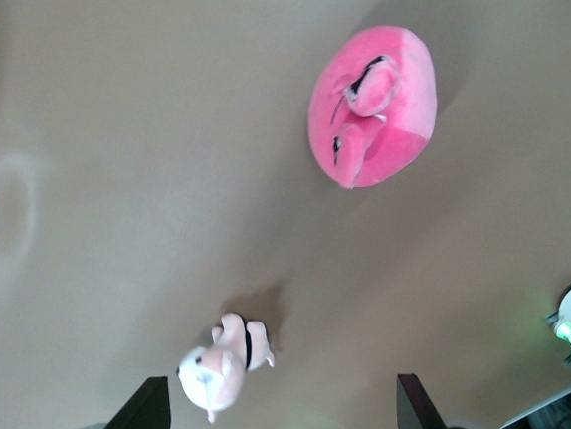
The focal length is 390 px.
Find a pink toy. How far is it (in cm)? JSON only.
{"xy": [373, 100], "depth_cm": 35.3}
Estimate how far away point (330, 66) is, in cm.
44.1
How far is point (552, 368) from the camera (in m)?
0.781
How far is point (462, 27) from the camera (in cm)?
47.1
